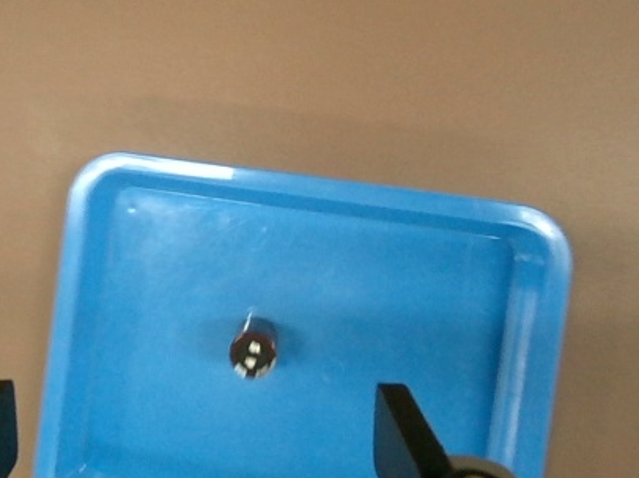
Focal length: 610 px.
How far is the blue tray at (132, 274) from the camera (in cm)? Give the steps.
Real span ≈ 33.6 cm
Opposite edges: (51, 339), (551, 403)
Span in the image = sqrt((551 - 51)^2 + (403 - 339)^2) = 504 px
Depth = focal length * real span / span in the image = 610 * 33.6 / 504 = 40.7 cm
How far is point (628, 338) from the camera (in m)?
0.414
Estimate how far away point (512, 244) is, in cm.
41.4
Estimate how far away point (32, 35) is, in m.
0.452
